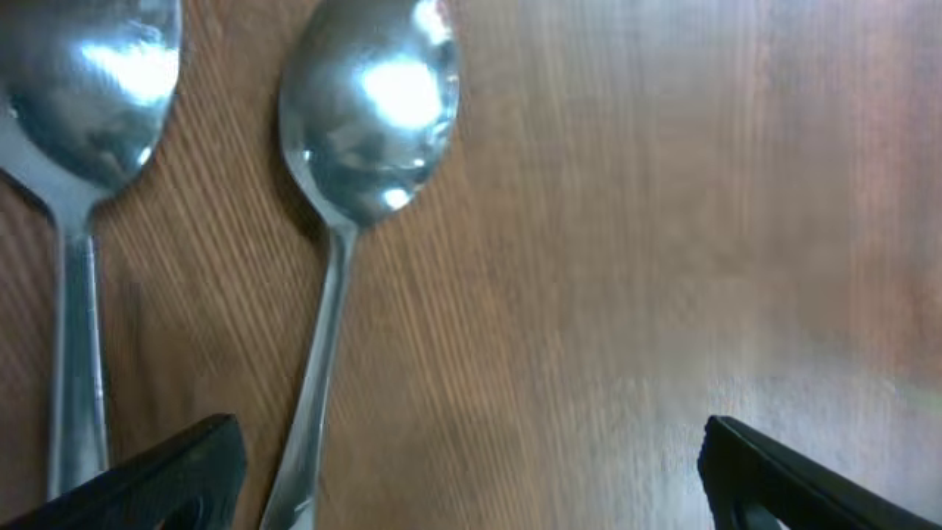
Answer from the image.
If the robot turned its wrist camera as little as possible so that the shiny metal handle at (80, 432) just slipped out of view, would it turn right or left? right
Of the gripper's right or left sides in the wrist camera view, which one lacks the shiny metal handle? right
